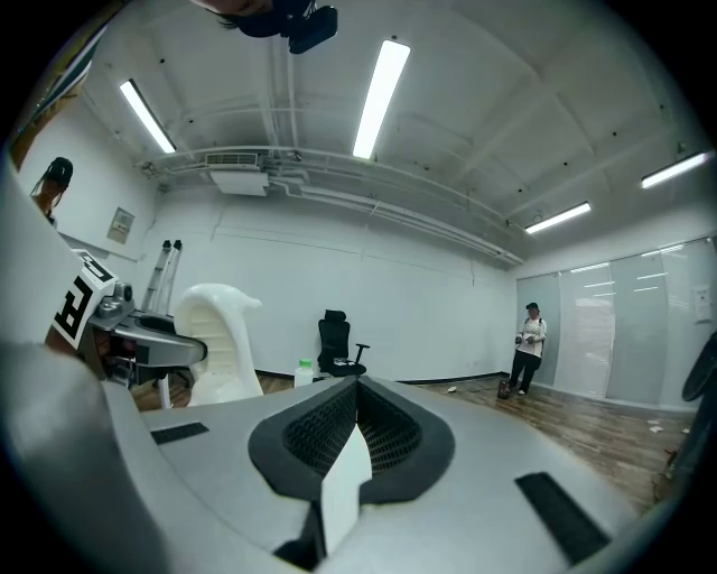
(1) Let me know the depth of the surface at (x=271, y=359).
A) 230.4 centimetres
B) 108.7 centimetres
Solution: A
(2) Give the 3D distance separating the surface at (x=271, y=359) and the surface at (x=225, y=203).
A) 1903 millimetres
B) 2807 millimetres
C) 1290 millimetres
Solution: B
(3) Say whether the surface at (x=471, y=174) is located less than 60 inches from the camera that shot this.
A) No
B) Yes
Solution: A
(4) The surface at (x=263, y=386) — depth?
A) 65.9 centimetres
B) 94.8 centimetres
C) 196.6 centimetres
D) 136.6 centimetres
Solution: C
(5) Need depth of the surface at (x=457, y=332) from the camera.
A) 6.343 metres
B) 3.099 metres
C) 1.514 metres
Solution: B
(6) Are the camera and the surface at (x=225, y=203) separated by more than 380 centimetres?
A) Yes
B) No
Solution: B
